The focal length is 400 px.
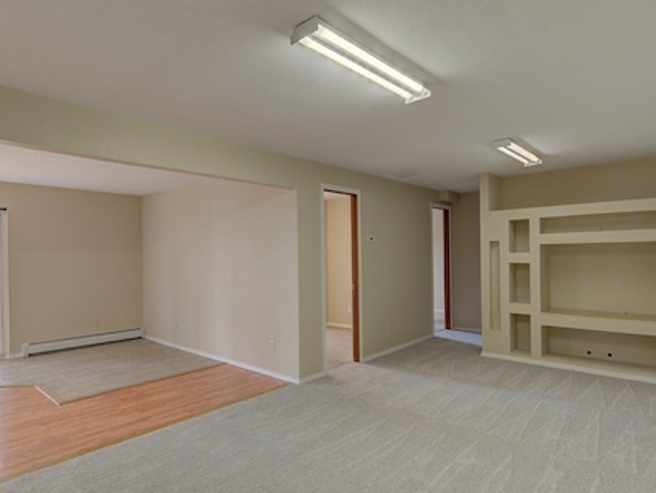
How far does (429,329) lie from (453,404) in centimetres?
325

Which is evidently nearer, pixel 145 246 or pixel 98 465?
pixel 98 465

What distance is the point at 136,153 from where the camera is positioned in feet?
10.0

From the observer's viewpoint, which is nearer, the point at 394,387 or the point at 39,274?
the point at 394,387

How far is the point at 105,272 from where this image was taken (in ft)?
21.6

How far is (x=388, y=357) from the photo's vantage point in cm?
575

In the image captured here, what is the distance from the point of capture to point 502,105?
3.24 metres

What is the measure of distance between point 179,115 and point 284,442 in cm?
265

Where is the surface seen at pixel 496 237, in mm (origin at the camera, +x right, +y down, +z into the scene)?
(2249, -109, 5842)

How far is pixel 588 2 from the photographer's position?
1.96 metres

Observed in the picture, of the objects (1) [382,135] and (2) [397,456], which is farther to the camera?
(1) [382,135]

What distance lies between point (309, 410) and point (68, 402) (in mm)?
2403

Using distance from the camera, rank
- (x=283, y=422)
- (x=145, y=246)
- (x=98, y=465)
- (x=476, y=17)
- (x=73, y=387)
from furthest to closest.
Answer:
(x=145, y=246), (x=73, y=387), (x=283, y=422), (x=98, y=465), (x=476, y=17)

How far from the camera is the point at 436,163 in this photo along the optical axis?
5158 mm

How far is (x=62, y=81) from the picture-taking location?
2.41 m

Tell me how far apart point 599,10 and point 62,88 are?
118 inches

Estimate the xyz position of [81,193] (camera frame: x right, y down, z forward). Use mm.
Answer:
(-4121, -871, 6330)

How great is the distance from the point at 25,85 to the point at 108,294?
4948 mm

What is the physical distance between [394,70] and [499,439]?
275cm

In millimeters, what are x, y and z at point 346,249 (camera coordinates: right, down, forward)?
(319, 78, 8195)

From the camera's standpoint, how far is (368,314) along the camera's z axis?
563 centimetres

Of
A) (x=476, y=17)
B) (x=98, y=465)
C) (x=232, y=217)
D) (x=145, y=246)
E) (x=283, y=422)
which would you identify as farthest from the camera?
(x=145, y=246)

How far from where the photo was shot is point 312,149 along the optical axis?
14.1 feet
